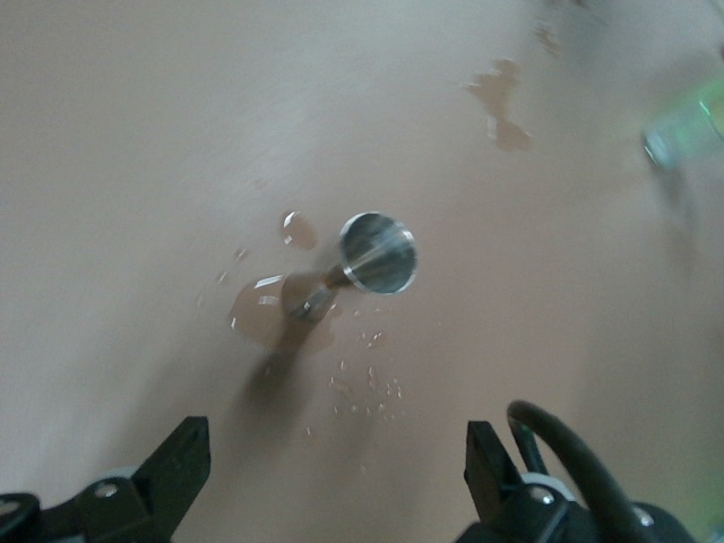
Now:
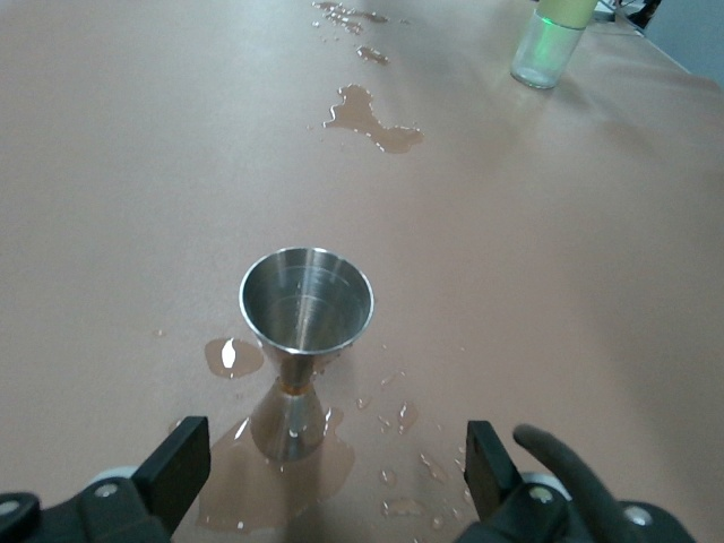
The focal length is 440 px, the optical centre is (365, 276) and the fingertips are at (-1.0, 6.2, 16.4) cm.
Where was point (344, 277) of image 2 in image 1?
[405, 254]
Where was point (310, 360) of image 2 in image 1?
[352, 281]
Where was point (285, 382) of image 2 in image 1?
[327, 278]
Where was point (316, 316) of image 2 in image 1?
[373, 262]
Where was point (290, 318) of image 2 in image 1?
[358, 249]
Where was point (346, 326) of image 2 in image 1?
[385, 281]
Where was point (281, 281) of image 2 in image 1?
[369, 228]
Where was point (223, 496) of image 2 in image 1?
[247, 312]
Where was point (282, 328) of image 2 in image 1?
[350, 251]
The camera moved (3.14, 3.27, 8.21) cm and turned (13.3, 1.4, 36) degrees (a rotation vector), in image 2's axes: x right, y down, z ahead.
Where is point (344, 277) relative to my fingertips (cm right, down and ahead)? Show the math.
In image 1: (405, 254)
Lens distortion: small
Without the rotation = (405, 254) rotated by (-13.3, -1.4, -36) degrees = (406, 334)
Disparity in x = 406 - 344 = 62 px
Pixels from centre = 406 - 365 = 41 px
Depth = (focal length * move right - pixels from centre * move ahead) / disparity = (440 * 3.14 - 41 * 8.21) / 62 = (1381.6 - 336.61) / 62 = 1044.99 / 62 = 16.9 cm
Right of the camera = (x - centre x) * depth / focal length = (344 - 365) * 16.9 / 440 = -0.8 cm
Down from the camera = (y - centre y) * depth / focal length = (277 - 276) * 16.9 / 440 = 0.0 cm
From the fingertips = (right, down, depth) - fingertips = (-0.8, 0.0, 16.9) - (-1.0, 6.2, 16.4) = (0.2, -6.2, 0.5) cm
Would the fingertips close on that exact spot? no
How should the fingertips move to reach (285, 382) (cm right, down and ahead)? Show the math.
In image 1: (327, 278)
Lens distortion: small
Without the rotation = (327, 278) rotated by (-13.3, -1.4, -36) degrees = (356, 402)
Disparity in x = 356 - 285 = 71 px
Pixels from centre = 356 - 365 = -9 px
Depth = (focal length * move right - pixels from centre * move ahead) / disparity = (440 * 3.14 - (-9) * 8.21) / 71 = (1381.6 - (-73.89)) / 71 = 1455.49 / 71 = 20.5 cm
Right of the camera = (x - centre x) * depth / focal length = (285 - 365) * 20.5 / 440 = -3.7 cm
Down from the camera = (y - centre y) * depth / focal length = (382 - 276) * 20.5 / 440 = 4.9 cm
From the fingertips = (right, down, depth) - fingertips = (-3.7, 4.9, 20.5) - (-1.0, 6.2, 16.4) = (-2.7, -1.3, 4.1) cm
Would the fingertips close on that exact spot? no
